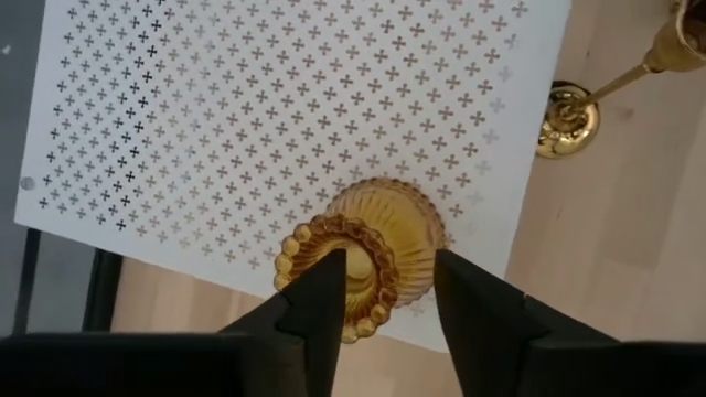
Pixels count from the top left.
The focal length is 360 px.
Operator: Relative to my fingertips, how far to the side is the slim brass candlestick at (675,54)? Use millimetres. No need to be exact.
Robot: That's 119 mm right.
Operator: How far must you still advance to be level with the slim brass candlestick at (675,54)? Use millimetres. No need to be exact.
Robot: Still 59 mm.
